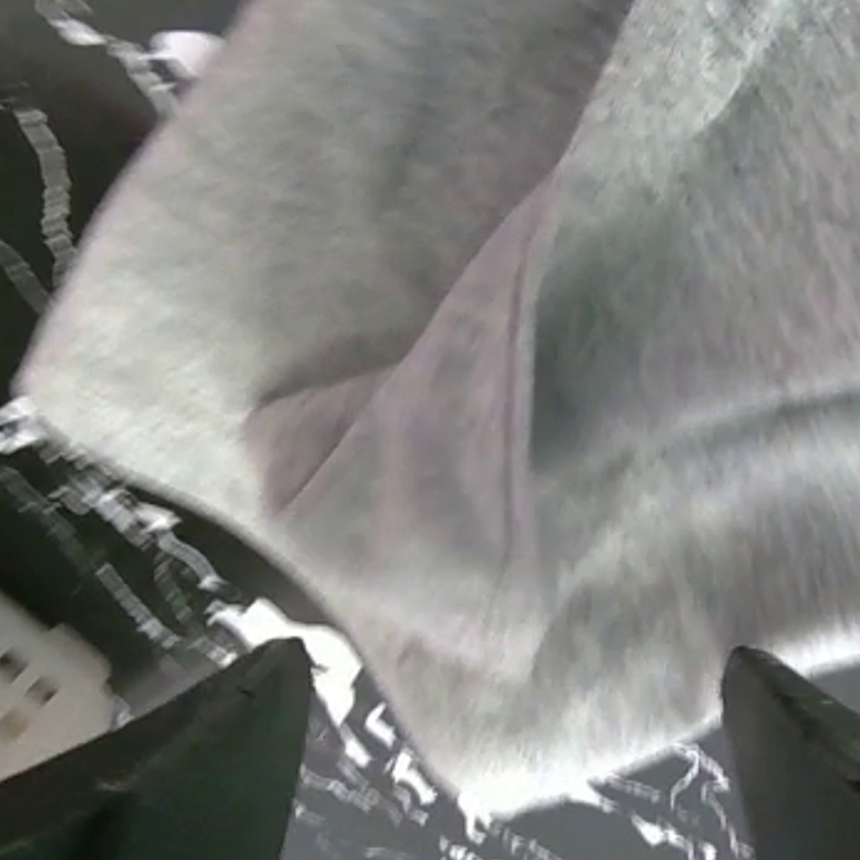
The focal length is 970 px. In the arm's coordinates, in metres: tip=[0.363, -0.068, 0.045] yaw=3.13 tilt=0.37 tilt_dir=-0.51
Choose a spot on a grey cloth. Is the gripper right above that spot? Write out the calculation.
Grey cloth: at (627, 309)
Spot straight below the gripper: (561, 575)
Offset right in the picture ~ 0.007 m
Offset up in the picture ~ 0.051 m
Picture right, in the arm's axes = (cos(yaw), sin(yaw)) = (cos(3.13), sin(3.13)) = (-1.000, 0.012)
Picture up, in the arm's axes = (-sin(yaw), cos(yaw)) = (-0.012, -1.000)
Move = offset right * picture right + offset up * picture up = 0.007 * (-1.000, 0.012) + 0.051 * (-0.012, -1.000) = (-0.008, -0.051) m
Goal = tip + move = (0.363, -0.068) + (-0.008, -0.051) = (0.355, -0.119) m
Length of the move = sqrt((-0.008)**2 + (-0.051)**2) = 0.052 m
Lined up (within 0.02 m)? 0.052 >= 0.02, so no
